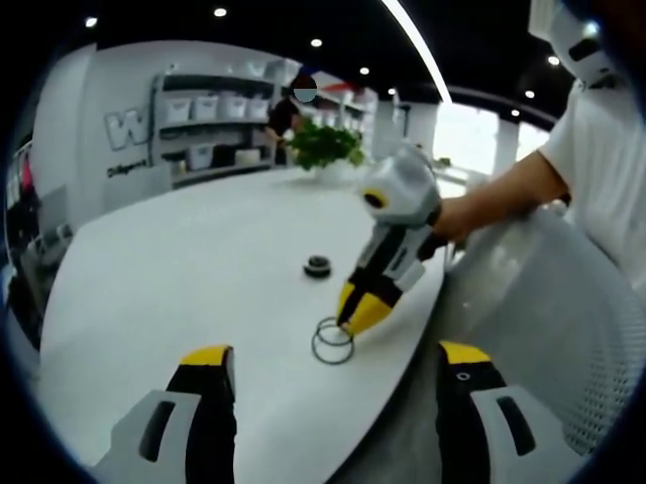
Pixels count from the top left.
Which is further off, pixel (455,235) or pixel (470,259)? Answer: pixel (470,259)
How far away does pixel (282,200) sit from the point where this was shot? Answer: 70.1 centimetres
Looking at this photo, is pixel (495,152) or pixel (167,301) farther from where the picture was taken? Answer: pixel (495,152)
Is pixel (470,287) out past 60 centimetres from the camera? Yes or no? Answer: no
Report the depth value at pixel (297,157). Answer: 92.3 centimetres
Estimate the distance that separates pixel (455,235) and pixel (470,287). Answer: 10.2 centimetres
